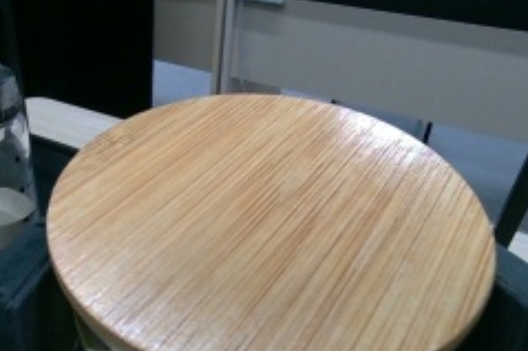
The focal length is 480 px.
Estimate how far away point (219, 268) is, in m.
0.06
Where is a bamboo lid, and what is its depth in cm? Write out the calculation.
Pixel: (270, 235)
Opposite edges: (48, 239), (494, 257)
Size in the image = √((494 - 48)² + (257 - 239)²) = 446 px
True size ≈ 5.5 cm
Depth = focal length · true size / size in the image = 480 · 5.5 / 446 = 5.9 cm
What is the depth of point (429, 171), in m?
0.07
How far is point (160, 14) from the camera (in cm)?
176.2
